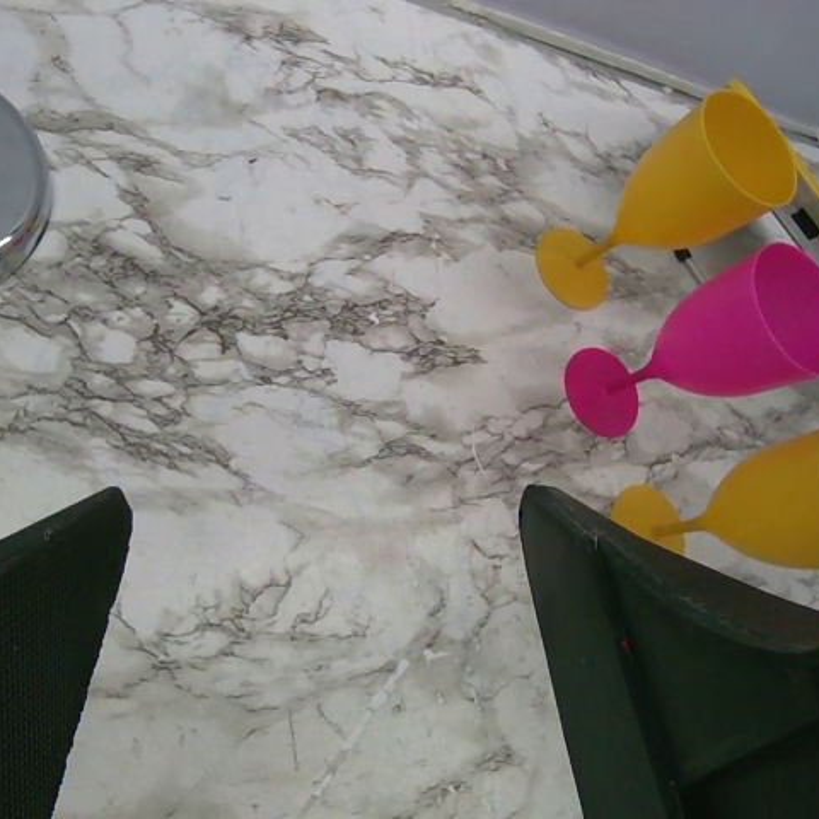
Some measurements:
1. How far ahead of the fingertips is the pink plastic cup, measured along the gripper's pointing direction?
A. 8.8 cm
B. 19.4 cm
B.
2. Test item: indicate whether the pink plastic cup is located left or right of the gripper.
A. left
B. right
B.
